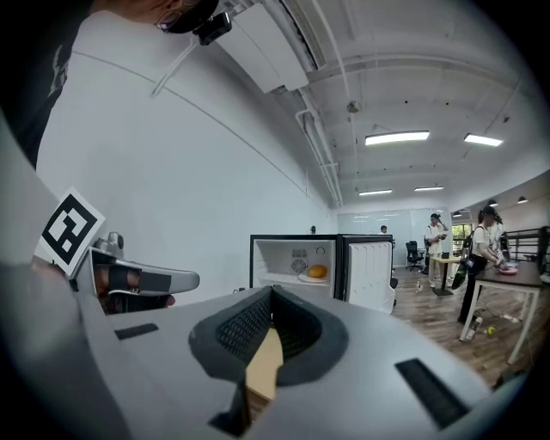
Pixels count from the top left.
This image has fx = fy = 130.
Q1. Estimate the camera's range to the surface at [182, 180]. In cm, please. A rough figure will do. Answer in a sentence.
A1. Measured from the camera, the surface at [182, 180] is 61 cm away.

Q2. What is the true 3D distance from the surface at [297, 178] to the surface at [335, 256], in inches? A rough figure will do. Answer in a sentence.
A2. As the crow flies, the surface at [297, 178] to the surface at [335, 256] is 72 in.

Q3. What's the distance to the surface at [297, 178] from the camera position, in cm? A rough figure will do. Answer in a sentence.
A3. From where the picture was taken, the surface at [297, 178] is about 208 cm away.

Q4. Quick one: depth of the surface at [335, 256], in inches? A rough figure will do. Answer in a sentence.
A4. The camera is separated from the surface at [335, 256] by 18 in.

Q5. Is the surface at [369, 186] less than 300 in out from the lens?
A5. Yes

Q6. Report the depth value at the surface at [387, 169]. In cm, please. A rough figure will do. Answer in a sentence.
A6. Seen from the camera, the surface at [387, 169] lies at a depth of 316 cm.

